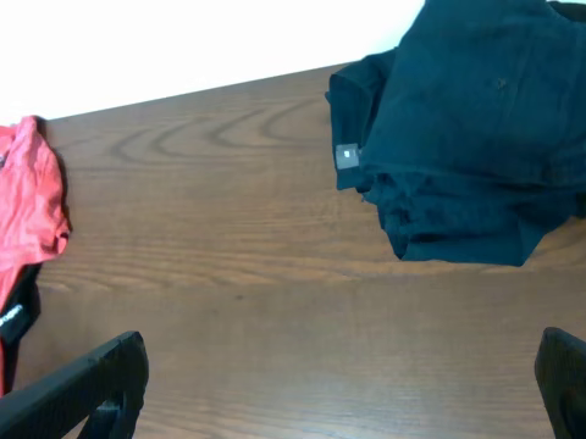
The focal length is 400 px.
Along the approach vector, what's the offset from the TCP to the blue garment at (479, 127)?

35.2 centimeters more.

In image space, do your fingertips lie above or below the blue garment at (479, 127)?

The fingertips appear below the blue garment at (479, 127) in the 2D image.

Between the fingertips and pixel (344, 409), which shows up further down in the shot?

Pixel (344, 409) is further down in the shot.

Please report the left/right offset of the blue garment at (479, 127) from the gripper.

From here, 14.8 centimeters to the right.

